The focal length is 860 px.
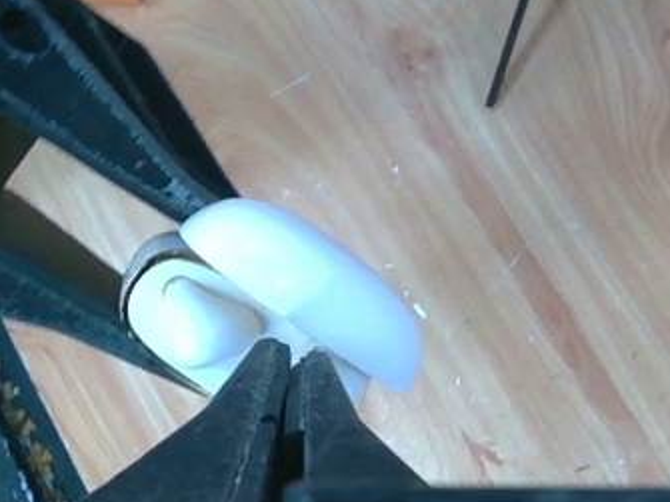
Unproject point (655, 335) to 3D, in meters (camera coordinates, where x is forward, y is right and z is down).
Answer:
(0.393, 0.146, 0.038)

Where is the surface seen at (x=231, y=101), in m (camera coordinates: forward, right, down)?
(0.451, -0.055, -0.079)

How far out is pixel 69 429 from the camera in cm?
47.3

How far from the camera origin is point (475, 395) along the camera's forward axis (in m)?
0.414

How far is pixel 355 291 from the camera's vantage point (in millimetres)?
151

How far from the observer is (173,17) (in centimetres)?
46.0

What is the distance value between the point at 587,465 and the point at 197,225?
0.306 m

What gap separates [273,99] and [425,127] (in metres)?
0.081

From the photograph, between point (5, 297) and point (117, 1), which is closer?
point (5, 297)

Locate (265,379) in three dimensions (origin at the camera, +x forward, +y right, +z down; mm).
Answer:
(126, -10, 19)

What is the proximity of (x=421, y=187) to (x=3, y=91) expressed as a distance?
0.293 metres

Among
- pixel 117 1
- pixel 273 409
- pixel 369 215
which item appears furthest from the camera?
pixel 117 1

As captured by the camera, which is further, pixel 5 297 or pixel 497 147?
pixel 497 147

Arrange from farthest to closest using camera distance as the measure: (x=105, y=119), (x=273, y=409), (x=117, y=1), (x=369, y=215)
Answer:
(x=117, y=1)
(x=369, y=215)
(x=105, y=119)
(x=273, y=409)

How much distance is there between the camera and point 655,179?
0.394 m

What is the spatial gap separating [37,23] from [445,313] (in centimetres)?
29.9

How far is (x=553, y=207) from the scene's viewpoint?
0.406 m

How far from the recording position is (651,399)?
0.393m

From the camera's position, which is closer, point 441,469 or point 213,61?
point 441,469

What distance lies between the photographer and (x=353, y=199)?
432mm

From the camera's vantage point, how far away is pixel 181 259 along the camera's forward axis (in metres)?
0.160

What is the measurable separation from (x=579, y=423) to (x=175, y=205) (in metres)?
0.290

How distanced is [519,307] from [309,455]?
327mm
